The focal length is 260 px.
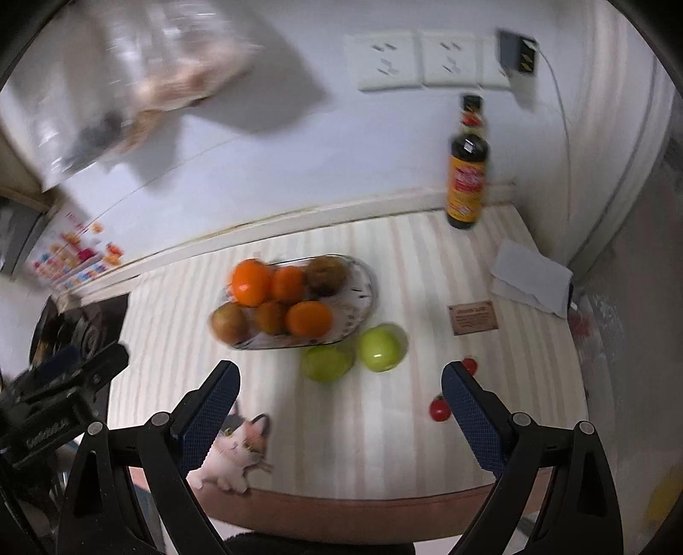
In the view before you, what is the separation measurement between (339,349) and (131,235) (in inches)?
22.52

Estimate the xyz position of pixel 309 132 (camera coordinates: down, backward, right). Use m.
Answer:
(-0.238, -0.347, -0.046)

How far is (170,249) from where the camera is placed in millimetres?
554

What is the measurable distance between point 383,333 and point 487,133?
14.43 inches

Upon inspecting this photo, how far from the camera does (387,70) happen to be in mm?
255

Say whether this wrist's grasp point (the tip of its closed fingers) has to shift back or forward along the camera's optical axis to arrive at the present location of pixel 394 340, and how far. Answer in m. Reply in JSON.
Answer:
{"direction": "forward", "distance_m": 0.205}

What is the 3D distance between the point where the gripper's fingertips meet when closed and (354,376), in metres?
0.251

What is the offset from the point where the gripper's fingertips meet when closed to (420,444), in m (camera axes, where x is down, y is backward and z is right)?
(0.167, -0.167, 0.106)

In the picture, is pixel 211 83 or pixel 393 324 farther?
pixel 393 324

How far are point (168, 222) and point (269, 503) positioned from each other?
57.6 centimetres

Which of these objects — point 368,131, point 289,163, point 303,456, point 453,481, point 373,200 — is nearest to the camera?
point 453,481

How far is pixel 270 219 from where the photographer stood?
0.504 m

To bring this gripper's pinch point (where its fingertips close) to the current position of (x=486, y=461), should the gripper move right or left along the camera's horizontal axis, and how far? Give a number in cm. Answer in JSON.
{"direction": "right", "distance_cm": 4.7}

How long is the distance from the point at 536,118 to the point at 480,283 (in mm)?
316

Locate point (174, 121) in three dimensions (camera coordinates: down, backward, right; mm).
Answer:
(-261, -288, -257)

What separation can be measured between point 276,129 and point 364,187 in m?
0.188

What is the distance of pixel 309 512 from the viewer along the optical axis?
273 millimetres

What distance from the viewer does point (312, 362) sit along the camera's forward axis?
0.338 metres

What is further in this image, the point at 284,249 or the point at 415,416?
the point at 284,249

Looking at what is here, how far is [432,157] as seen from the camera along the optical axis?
0.388 meters

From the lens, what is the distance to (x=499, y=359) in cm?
32.3

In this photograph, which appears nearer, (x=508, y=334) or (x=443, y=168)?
(x=508, y=334)

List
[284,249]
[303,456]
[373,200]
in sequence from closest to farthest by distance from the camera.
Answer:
[303,456] → [373,200] → [284,249]

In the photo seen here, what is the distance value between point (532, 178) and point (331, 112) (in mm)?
407

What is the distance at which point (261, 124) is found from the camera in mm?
326

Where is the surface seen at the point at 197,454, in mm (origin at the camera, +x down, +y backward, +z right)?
(55, -66, -47)

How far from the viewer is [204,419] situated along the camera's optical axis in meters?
0.075
